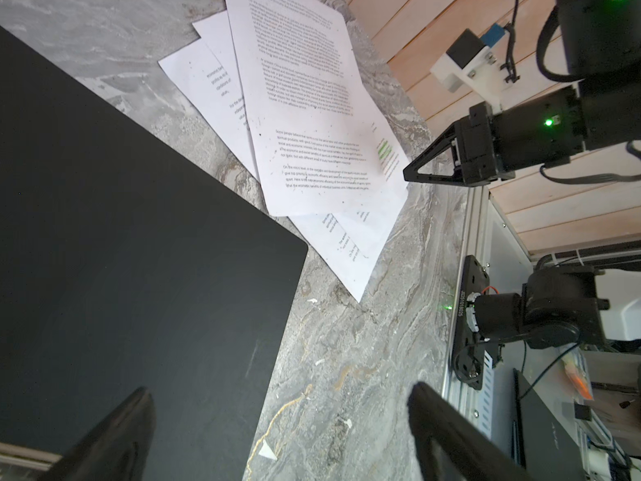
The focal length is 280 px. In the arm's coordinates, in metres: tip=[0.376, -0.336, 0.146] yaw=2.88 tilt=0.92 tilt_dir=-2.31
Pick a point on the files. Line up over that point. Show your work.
Files: pixel (312, 116)
Spot straight below the gripper: (184, 369)
Gap right in the image: about 0.125 m
Gap up in the image: about 0.261 m
Image right, in the arm's axes = (cos(yaw), sin(yaw)) = (cos(2.88), sin(2.88)) = (-0.966, 0.259)
Image up, in the arm's axes = (-sin(yaw), cos(yaw)) = (-0.259, -0.966)
Move = gap right * image right + gap up * image up = 0.125 * (-0.966, 0.259) + 0.261 * (-0.259, -0.966) = (-0.188, -0.220) m
Goal = tip + move = (0.376, -0.336) + (-0.188, -0.220) = (0.188, -0.556) m
Distance to move = sqrt((-0.188)^2 + (-0.220)^2) = 0.289 m
Lined up before moving (within 0.02 m)? 0.289 >= 0.02, so no
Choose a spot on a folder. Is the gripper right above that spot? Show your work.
Folder: pixel (65, 201)
Spot straight below the gripper: (184, 369)
Gap right in the image: about -0.088 m
Gap up in the image: about 0.100 m
Image right, in the arm's axes = (cos(yaw), sin(yaw)) = (cos(2.88), sin(2.88)) = (-0.966, 0.259)
Image up, in the arm's axes = (-sin(yaw), cos(yaw)) = (-0.259, -0.966)
Move = gap right * image right + gap up * image up = -0.088 * (-0.966, 0.259) + 0.100 * (-0.259, -0.966) = (0.059, -0.119) m
Goal = tip + move = (0.376, -0.336) + (0.059, -0.119) = (0.435, -0.455) m
Distance to move = sqrt(0.059^2 + (-0.119)^2) = 0.133 m
Lined up (within 0.02 m)? 0.133 >= 0.02, so no
